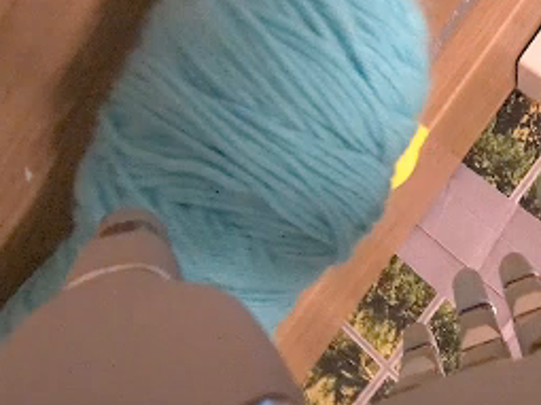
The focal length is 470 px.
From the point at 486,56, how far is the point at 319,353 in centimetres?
39.3

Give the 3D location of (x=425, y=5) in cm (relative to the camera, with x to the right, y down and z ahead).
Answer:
(10.6, -12.4, 31.9)

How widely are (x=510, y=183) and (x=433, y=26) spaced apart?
0.979 feet

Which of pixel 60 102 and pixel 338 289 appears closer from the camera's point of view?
pixel 60 102

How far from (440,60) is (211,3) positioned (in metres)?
0.264

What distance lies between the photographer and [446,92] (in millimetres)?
424

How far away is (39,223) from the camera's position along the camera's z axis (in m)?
0.224

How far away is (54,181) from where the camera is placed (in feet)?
0.710

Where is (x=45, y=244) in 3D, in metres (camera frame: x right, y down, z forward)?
(-0.088, 0.018, 0.231)

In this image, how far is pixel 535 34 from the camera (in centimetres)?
50.9

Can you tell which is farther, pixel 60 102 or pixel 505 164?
pixel 505 164

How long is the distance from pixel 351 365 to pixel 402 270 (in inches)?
5.33

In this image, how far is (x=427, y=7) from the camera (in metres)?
0.322

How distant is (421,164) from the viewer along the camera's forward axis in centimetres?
48.9

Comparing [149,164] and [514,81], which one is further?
[514,81]

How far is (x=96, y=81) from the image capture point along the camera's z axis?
0.668ft

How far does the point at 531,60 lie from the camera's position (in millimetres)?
500

